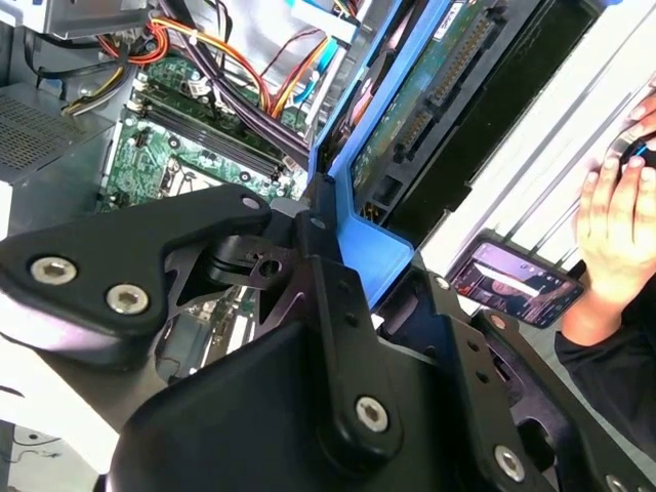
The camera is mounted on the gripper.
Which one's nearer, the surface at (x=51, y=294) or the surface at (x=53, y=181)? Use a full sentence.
From the camera's viewpoint, the closer of the surface at (x=51, y=294) and the surface at (x=53, y=181) is the surface at (x=51, y=294).
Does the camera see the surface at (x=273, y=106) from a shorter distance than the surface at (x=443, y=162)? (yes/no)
No.
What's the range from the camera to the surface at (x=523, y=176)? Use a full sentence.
The z-distance from the camera to the surface at (x=523, y=176) is 42.5 centimetres.
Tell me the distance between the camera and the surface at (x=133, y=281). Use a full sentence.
In this image, the depth of the surface at (x=133, y=281) is roughly 7.0 centimetres.
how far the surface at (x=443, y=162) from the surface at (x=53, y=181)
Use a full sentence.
distance from the surface at (x=443, y=162) to the surface at (x=53, y=181) is roughly 32.3 centimetres
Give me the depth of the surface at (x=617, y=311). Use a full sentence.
The range from the camera to the surface at (x=617, y=311) is 50.4 centimetres.
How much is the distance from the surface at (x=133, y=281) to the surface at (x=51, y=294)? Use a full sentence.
The real-world distance between the surface at (x=133, y=281) and the surface at (x=51, y=294) is approximately 1.2 centimetres.
